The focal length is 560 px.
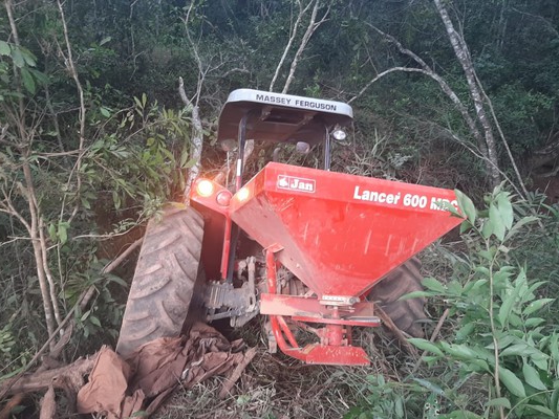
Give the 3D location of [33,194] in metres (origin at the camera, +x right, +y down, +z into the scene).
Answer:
(-1.35, -0.08, 3.05)

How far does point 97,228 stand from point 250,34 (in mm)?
4476

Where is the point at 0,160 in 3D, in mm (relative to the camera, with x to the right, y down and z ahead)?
(-1576, -275, 3159)

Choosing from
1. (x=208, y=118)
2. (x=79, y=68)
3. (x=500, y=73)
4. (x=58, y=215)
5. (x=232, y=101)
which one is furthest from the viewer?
(x=500, y=73)

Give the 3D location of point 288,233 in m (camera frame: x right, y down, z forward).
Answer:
(0.04, 0.10, 2.34)

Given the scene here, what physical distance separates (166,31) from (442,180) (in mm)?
3695

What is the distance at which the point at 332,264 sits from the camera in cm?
244

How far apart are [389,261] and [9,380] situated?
1878 millimetres

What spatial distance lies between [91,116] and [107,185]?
54 centimetres

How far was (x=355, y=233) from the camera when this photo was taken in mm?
2358

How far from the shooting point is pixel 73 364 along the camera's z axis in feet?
8.69

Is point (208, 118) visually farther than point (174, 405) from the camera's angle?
Yes

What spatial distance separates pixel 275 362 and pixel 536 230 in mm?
2567

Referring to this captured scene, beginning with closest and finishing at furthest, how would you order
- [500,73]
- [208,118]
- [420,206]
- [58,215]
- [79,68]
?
[420,206]
[58,215]
[79,68]
[208,118]
[500,73]

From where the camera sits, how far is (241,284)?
11.5ft

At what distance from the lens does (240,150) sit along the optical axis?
3.09m

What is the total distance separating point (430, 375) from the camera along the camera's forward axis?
2766 millimetres

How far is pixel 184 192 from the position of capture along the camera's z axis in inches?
159

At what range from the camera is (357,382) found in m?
2.72

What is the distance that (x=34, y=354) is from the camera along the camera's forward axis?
3124mm

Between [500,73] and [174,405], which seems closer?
[174,405]

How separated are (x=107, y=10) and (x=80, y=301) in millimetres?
4142

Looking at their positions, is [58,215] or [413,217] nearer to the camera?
[413,217]
